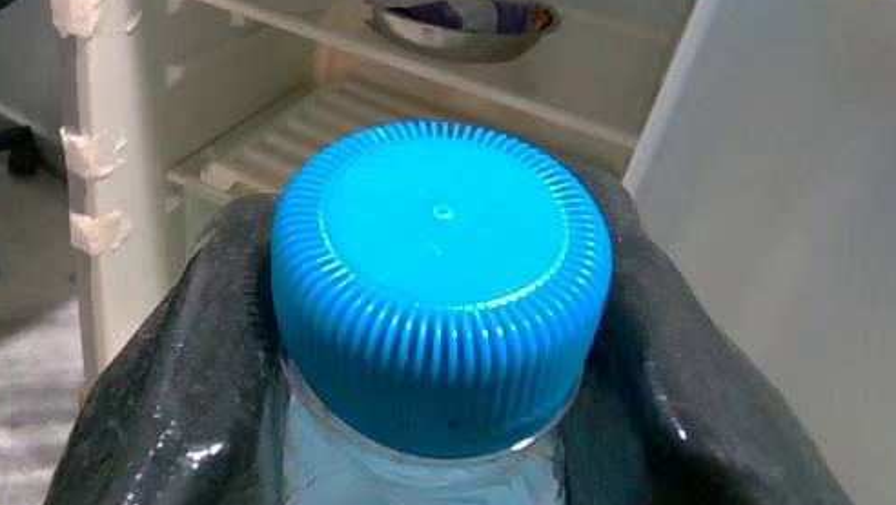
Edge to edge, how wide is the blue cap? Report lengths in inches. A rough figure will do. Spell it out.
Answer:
One inch.
